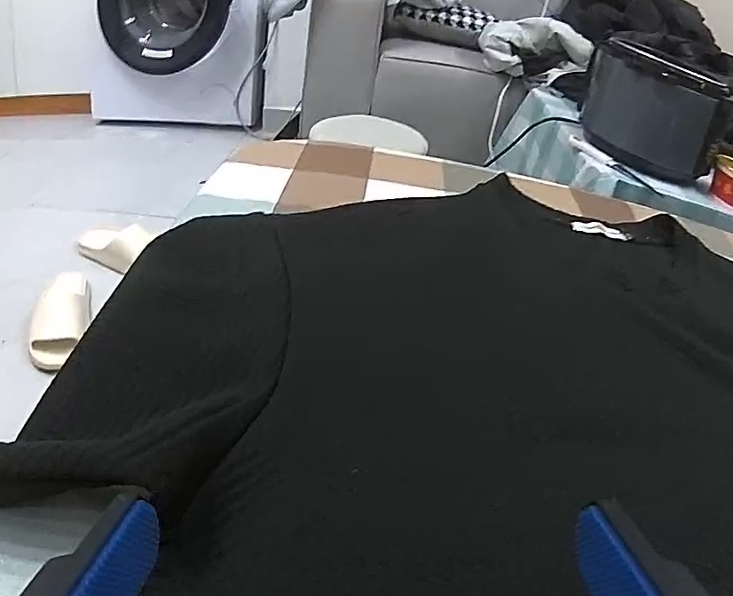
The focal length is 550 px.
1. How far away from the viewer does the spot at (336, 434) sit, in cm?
Roughly 24.7 cm.
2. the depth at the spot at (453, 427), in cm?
Roughly 26.1 cm.
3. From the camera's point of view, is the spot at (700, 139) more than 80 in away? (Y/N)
N.
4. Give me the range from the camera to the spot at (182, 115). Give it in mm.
Roughly 1979 mm.
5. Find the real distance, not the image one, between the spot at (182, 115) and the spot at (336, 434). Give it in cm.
Roughly 202.0 cm.
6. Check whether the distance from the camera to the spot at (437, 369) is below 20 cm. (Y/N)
N.
